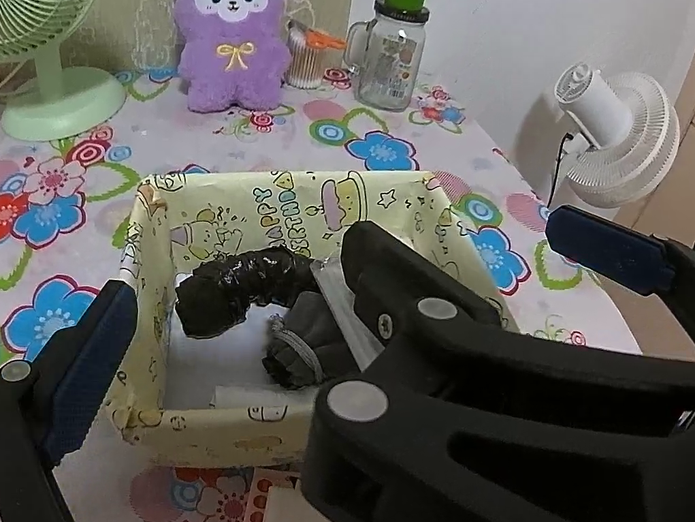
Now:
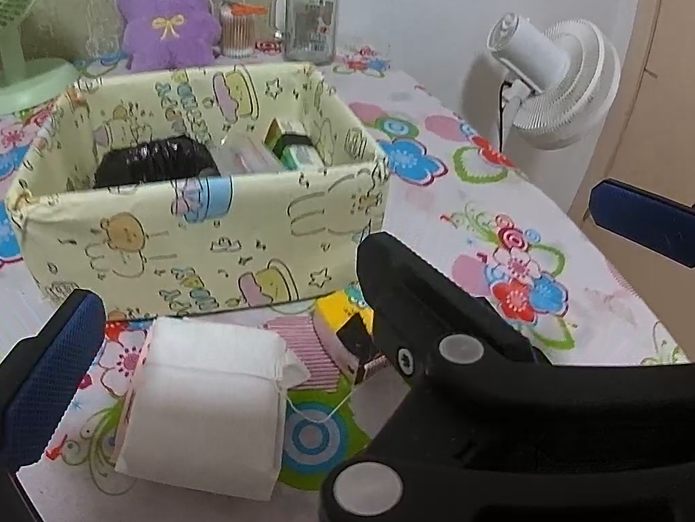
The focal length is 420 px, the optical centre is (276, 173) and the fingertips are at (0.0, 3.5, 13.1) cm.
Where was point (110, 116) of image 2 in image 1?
[193, 218]
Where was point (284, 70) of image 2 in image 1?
[401, 179]
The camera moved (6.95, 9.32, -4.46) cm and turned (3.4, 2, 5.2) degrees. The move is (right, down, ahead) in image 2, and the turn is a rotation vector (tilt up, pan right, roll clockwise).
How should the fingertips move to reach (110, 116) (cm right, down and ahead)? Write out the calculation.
Match in image 1: (193, 218)
Lens distortion: small
Corrected for the turn = (193, 218) rotated by (-3.4, -2, -5.2) degrees = (183, 252)
Parallax in y = 252 - 116 = 136 px
Pixels from centre = 252 - 173 = 79 px
Depth = (focal length * move down - pixels from centre * move ahead) / parallax = (420 * 9.32 - 79 * (-4.46)) / 136 = (3914.4 - (-352.34)) / 136 = 4266.74 / 136 = 31.4 cm
Right of the camera: about -13.2 cm
Down from the camera: about -4.5 cm
Offset = (right, down, depth) - fingertips = (-13.2, -4.5, 31.4) - (0.0, 3.5, 13.1) = (-13.2, -8.0, 18.3) cm
If I closed now, would that point be between the fingertips? no
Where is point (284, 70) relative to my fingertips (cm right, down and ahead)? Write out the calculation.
Match in image 1: (401, 179)
Lens distortion: small
Corrected for the turn = (401, 179) rotated by (-3.4, -2, -5.2) degrees = (387, 193)
Parallax in y = 193 - 70 = 123 px
Pixels from centre = 193 - 173 = 20 px
Depth = (focal length * move down - pixels from centre * move ahead) / parallax = (420 * 9.32 - 20 * (-4.46)) / 123 = (3914.4 - (-89.2)) / 123 = 4003.6 / 123 = 32.5 cm
Right of the camera = (x - centre x) * depth / focal length = (284 - 276) * 32.5 / 420 = 0.6 cm
Down from the camera = (y - centre y) * depth / focal length = (70 - 173) * 32.5 / 420 = -8.0 cm
Offset = (right, down, depth) - fingertips = (0.6, -8.0, 32.5) - (0.0, 3.5, 13.1) = (0.6, -11.5, 19.4) cm
If I closed now, would that point be between the fingertips? no
